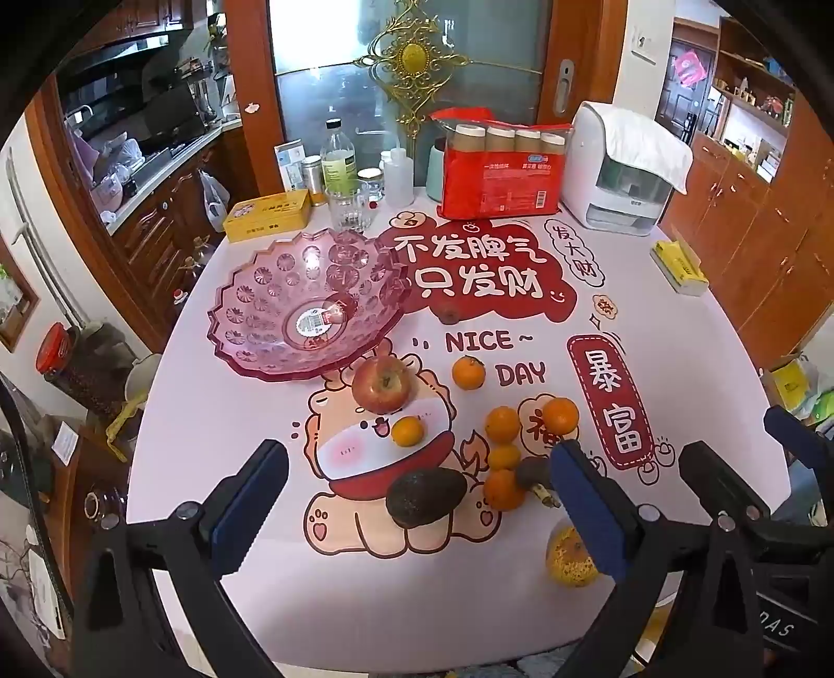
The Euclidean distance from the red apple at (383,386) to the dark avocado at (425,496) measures 4.8 inches.
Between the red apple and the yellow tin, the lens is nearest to the red apple.
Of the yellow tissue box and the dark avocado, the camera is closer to the dark avocado.
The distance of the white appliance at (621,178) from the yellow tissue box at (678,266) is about 8.9 inches.
